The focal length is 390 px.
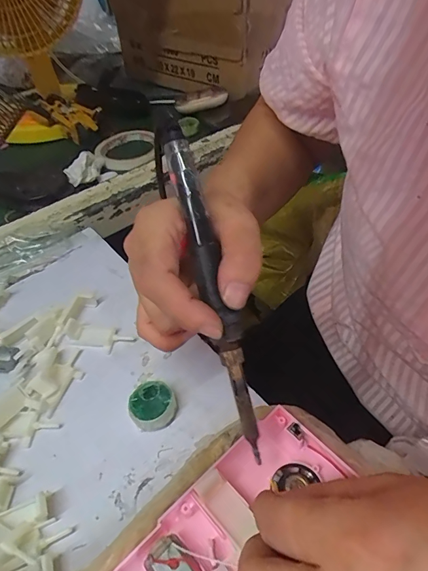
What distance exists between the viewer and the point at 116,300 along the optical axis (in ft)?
1.217

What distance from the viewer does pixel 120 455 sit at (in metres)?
0.269

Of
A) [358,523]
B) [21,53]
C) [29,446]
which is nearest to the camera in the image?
[358,523]

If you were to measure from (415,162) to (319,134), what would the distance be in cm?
13.7

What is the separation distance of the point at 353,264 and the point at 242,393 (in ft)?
0.449

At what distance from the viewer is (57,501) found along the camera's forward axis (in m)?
0.251

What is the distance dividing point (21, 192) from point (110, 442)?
0.343m

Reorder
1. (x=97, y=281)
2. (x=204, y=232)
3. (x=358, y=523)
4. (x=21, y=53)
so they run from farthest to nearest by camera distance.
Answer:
(x=21, y=53)
(x=97, y=281)
(x=204, y=232)
(x=358, y=523)

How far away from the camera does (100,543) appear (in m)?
0.235

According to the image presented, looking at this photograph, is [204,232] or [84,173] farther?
[84,173]

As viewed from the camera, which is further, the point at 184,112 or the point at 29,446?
the point at 184,112

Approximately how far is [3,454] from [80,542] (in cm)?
8.5

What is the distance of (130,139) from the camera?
590 mm

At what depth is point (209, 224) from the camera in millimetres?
212

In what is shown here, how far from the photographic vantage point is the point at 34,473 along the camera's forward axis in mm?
264

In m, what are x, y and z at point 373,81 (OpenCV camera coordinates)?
(0.093, -0.119, 0.225)

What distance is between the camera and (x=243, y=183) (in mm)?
297

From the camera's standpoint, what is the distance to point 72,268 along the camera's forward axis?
40.7 cm

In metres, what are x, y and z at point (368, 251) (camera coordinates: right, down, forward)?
(0.106, -0.023, 0.263)

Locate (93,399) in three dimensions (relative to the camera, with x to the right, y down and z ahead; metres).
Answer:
(-0.094, 0.089, 0.302)

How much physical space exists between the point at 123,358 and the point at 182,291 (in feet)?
0.508

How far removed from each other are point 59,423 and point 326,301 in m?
0.269

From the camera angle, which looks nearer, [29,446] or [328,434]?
[328,434]
